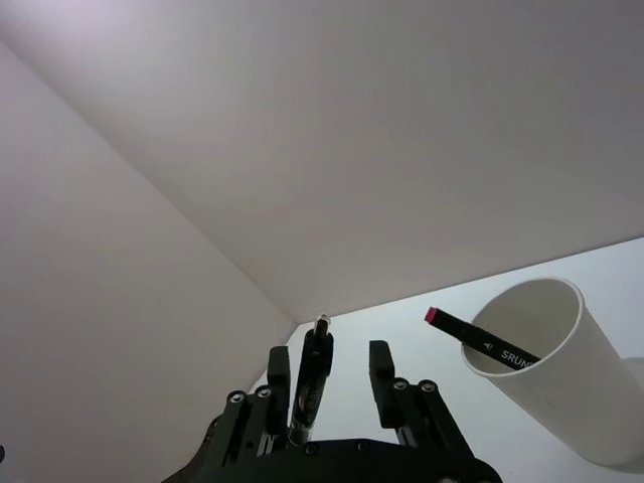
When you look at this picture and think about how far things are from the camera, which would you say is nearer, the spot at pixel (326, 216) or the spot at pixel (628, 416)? spot at pixel (628, 416)
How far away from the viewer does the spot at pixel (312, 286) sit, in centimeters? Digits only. 85.8
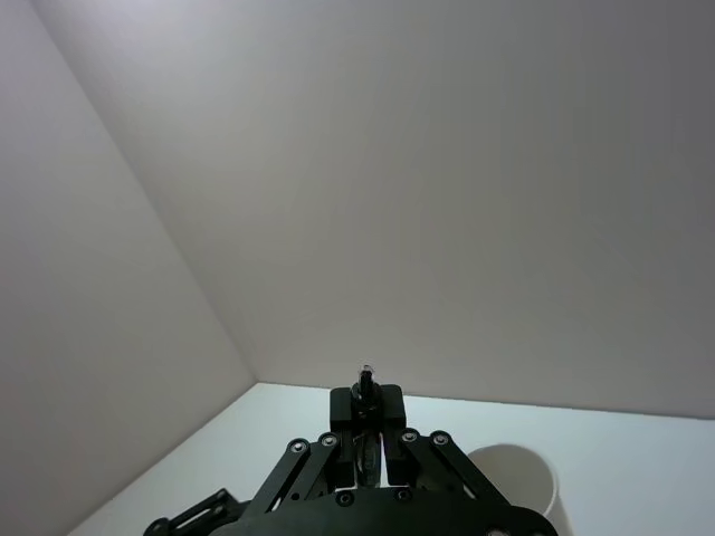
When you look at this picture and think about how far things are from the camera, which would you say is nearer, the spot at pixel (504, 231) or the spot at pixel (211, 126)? spot at pixel (504, 231)
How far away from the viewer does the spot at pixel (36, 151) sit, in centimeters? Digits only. 76.6
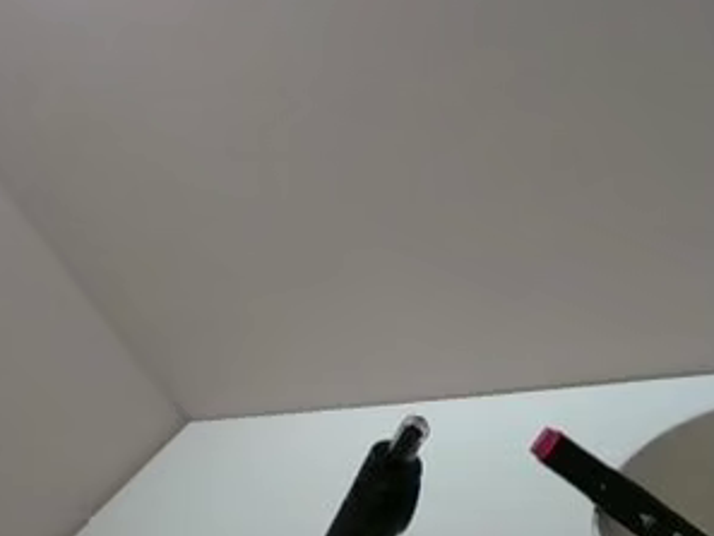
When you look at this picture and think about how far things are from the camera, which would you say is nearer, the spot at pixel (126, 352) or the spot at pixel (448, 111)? spot at pixel (448, 111)
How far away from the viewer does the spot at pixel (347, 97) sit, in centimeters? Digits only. 62.5
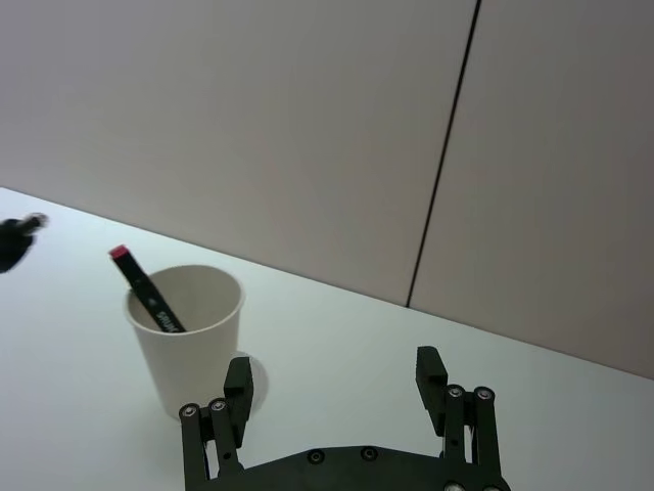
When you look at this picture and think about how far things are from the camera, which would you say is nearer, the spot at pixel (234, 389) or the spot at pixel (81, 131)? spot at pixel (234, 389)
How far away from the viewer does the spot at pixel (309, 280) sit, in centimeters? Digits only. 53.0
